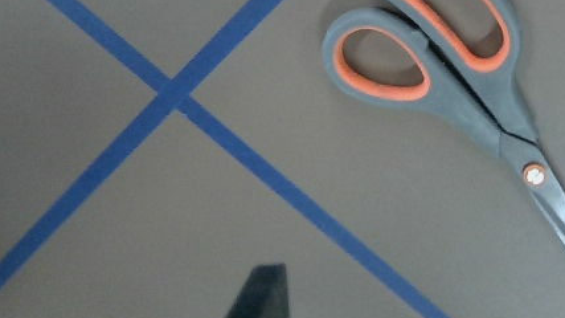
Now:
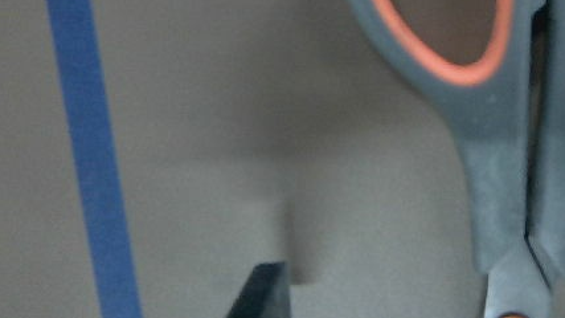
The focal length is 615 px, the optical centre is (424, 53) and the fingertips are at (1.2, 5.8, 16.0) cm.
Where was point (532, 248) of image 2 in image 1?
[511, 133]
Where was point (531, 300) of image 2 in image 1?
[529, 154]
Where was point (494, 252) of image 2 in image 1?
[496, 147]
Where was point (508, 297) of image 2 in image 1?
[519, 159]
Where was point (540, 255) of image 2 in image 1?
[517, 133]
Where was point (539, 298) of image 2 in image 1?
[531, 151]
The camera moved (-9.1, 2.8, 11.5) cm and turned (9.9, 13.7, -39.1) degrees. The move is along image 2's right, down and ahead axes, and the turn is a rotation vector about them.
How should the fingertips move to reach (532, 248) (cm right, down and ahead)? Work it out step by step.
Match in image 1: (511, 133)
Lens distortion: small
Without the rotation = (511, 133) rotated by (-9.9, -13.7, 39.1) degrees = (265, 227)
Disparity in x = 265 - 532 = -267 px
Pixels from centre = 265 - 424 = -159 px
Depth = (focal length * move right - pixels from centre * move ahead) / disparity = (615 * (-9.1) - (-159) * 11.5) / (-267) = (-5596.5 - (-1828.5)) / (-267) = -3768 / (-267) = 14.1 cm
Right of the camera = (x - centre x) * depth / focal length = (532 - 424) * 14.1 / 615 = 2.5 cm
Down from the camera = (y - centre y) * depth / focal length = (248 - 53) * 14.1 / 615 = 4.5 cm
From the fingertips = (right, down, depth) - fingertips = (2.5, 4.5, 14.1) - (1.2, 5.8, 16.0) = (1.3, -1.3, -1.9) cm
If I closed now, would that point be between the fingertips? maybe
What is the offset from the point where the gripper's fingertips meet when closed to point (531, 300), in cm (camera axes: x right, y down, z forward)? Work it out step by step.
Match in image 1: (529, 154)
Lens distortion: small
Without the rotation = (529, 154) rotated by (-9.9, -13.7, 39.1) degrees = (265, 257)
Disparity in x = 265 - 531 = -266 px
Pixels from centre = 265 - 424 = -159 px
Depth = (focal length * move right - pixels from centre * move ahead) / disparity = (615 * (-9.1) - (-159) * 11.5) / (-266) = (-5596.5 - (-1828.5)) / (-266) = -3768 / (-266) = 14.2 cm
Right of the camera = (x - centre x) * depth / focal length = (531 - 424) * 14.2 / 615 = 2.5 cm
Down from the camera = (y - centre y) * depth / focal length = (300 - 53) * 14.2 / 615 = 5.7 cm
From the fingertips = (right, down, depth) - fingertips = (2.5, 5.7, 14.2) - (1.2, 5.8, 16.0) = (1.3, -0.1, -1.8) cm
If I closed now, would that point be between the fingertips? yes
